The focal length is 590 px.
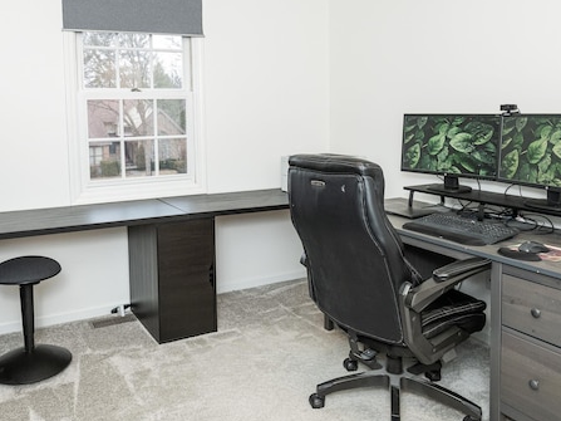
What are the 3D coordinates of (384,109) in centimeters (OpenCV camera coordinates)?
(68, -65, 395)

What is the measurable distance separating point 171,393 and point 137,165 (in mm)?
1656

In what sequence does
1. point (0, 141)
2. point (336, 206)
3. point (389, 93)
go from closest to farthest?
point (336, 206)
point (0, 141)
point (389, 93)

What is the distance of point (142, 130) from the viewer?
380 centimetres

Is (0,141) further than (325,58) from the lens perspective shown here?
No

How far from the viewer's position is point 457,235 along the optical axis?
8.51 feet

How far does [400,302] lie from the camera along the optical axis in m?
2.17

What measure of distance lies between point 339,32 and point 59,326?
108 inches

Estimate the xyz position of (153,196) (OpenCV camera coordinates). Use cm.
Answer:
(-83, -9, 382)

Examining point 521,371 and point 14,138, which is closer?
point 521,371

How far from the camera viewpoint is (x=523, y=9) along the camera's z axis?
3016 mm

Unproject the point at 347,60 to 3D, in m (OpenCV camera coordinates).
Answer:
(0.46, -1.05, 4.25)

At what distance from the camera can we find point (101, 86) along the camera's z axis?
3.61 meters

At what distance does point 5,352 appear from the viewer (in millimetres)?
3131

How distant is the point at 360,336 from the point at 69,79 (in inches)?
89.7

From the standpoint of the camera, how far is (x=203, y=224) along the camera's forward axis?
3327 mm

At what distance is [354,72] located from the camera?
419cm

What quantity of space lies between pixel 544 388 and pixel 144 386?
1700mm

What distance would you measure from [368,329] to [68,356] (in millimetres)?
1650

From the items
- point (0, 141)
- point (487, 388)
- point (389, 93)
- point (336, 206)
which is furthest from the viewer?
point (389, 93)

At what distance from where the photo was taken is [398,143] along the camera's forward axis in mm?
3859

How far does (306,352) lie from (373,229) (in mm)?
1288

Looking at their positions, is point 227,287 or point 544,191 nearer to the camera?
point 544,191
